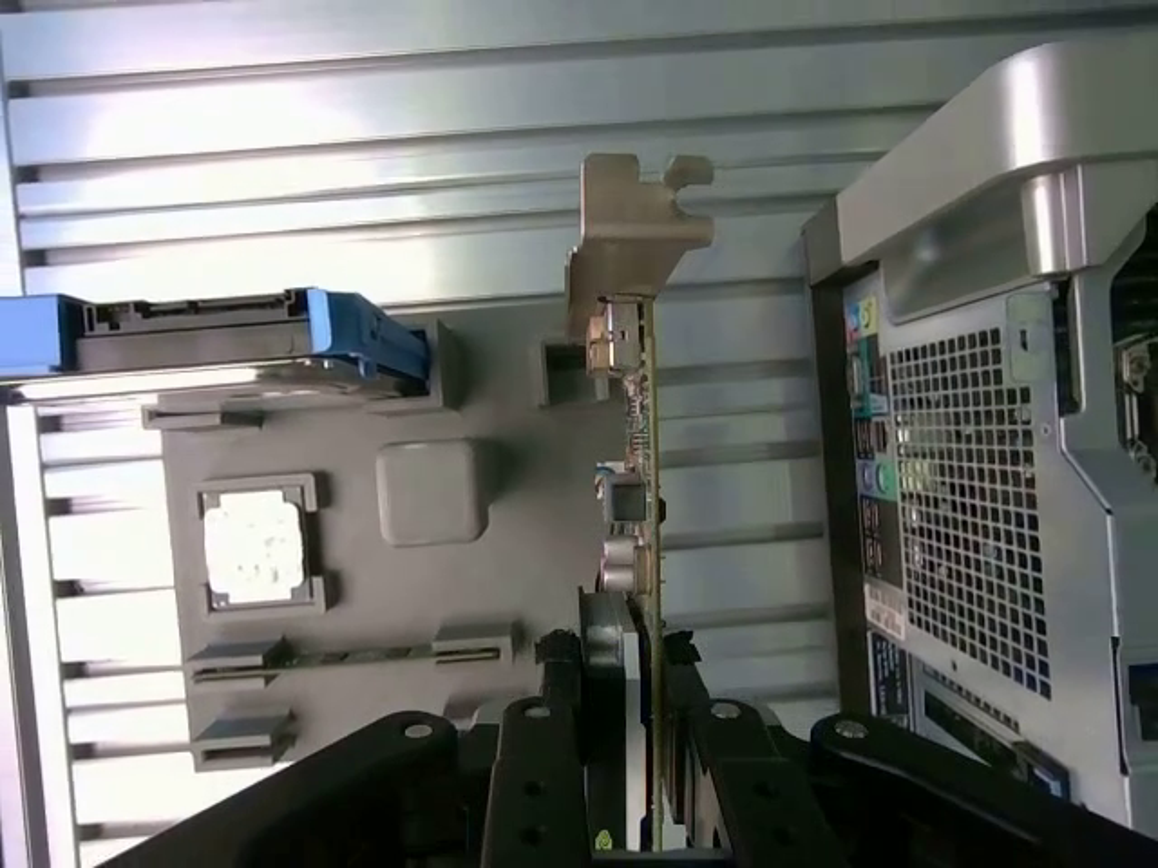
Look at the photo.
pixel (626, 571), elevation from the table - 19.4 cm.
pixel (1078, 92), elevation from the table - 17.0 cm.
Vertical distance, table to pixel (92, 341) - 15.6 cm.
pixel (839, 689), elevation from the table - 1.7 cm.
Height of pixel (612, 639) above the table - 20.7 cm.
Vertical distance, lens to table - 34.4 cm.
